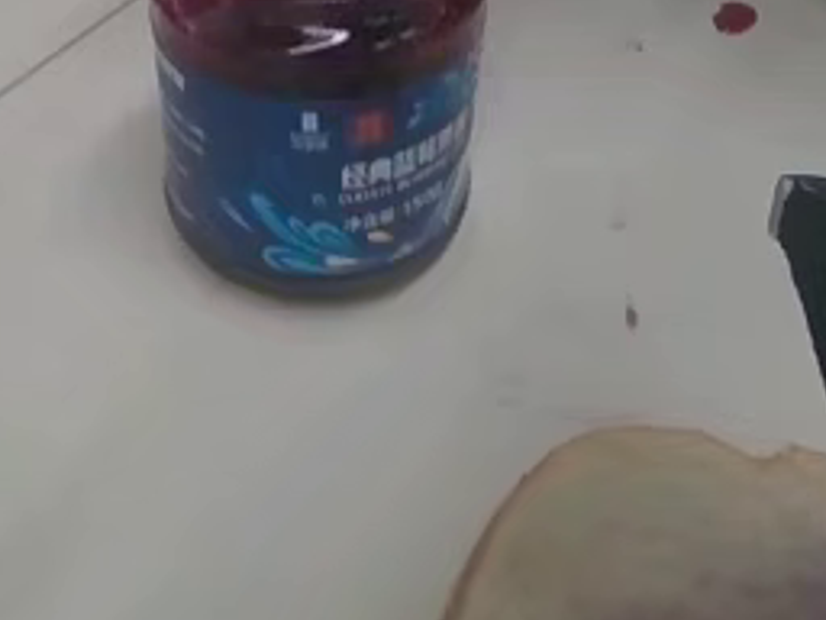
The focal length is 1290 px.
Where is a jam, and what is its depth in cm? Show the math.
Position in the image: (314, 30)
Edges: (156, 37), (479, 37)
Apparent size = 479 − 156 = 323 px
True size ≈ 5.3 cm
Distance = focal length × true size ÷ apparent size = 1290 × 5.3 ÷ 323 = 21.2 cm
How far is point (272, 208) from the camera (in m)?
0.225
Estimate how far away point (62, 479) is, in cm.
21.4
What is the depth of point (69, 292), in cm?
24.5
